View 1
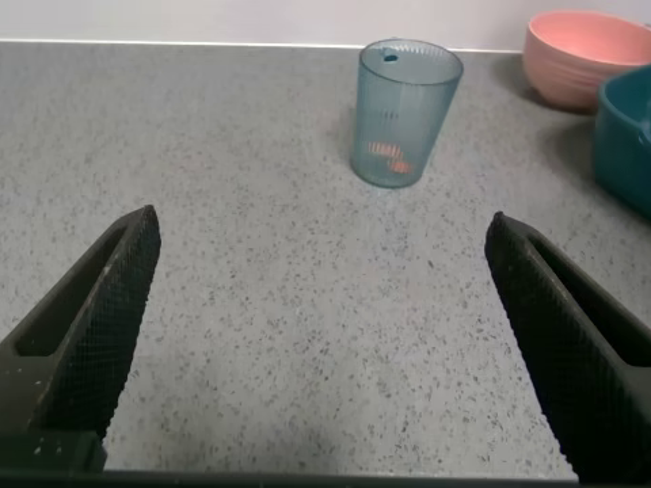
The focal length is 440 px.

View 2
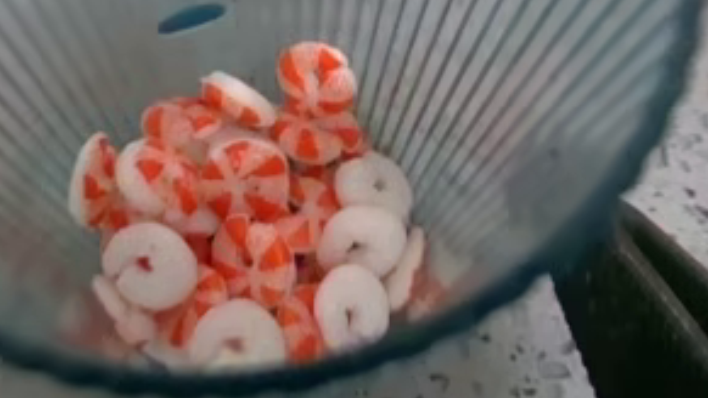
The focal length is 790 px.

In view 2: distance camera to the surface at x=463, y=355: 16.7 cm
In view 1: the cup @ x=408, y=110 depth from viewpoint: 35.5 cm
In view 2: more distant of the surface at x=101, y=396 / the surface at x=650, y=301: the surface at x=101, y=396
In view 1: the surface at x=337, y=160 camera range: 44.5 cm
